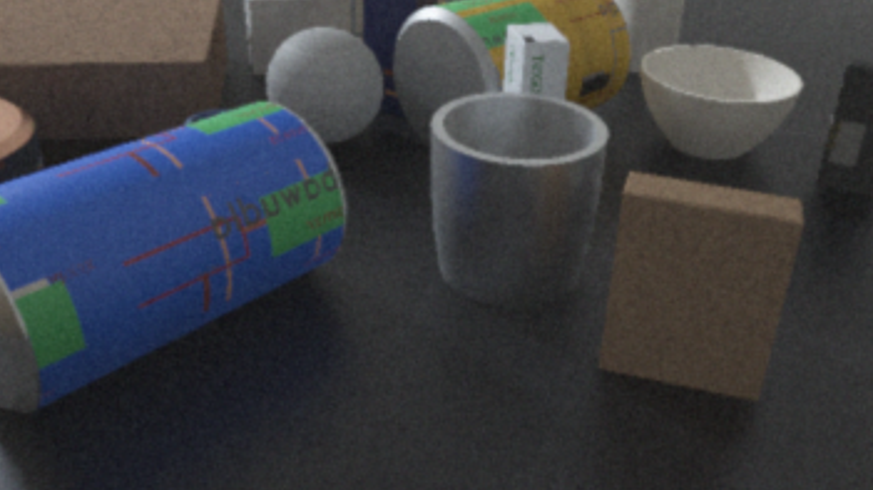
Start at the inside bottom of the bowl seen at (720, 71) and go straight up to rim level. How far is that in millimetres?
Roughly 34 mm
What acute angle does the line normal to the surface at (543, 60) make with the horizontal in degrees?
Roughly 0 degrees
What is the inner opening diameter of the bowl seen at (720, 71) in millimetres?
Roughly 79 mm
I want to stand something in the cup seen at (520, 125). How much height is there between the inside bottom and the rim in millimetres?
Roughly 57 mm
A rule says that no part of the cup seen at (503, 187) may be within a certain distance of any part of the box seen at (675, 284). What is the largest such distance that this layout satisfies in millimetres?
Roughly 26 mm
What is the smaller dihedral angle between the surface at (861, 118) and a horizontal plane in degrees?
Roughly 90 degrees
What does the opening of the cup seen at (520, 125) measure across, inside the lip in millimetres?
Roughly 57 mm
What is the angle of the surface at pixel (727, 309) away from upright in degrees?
Roughly 0 degrees
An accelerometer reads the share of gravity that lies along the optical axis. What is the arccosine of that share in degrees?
Roughly 58 degrees
